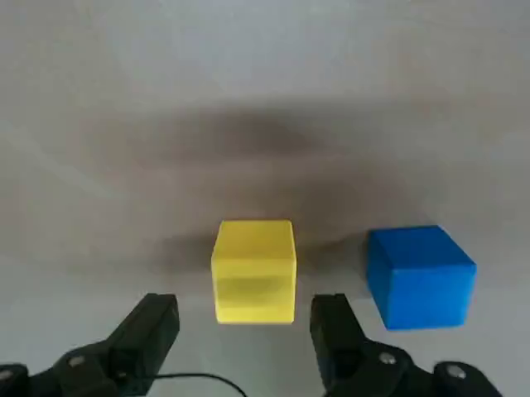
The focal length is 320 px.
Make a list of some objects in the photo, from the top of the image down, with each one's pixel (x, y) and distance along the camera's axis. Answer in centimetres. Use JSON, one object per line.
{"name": "yellow cube", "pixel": [253, 263], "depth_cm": 18.1}
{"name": "blue cube", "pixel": [418, 277], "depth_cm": 18.5}

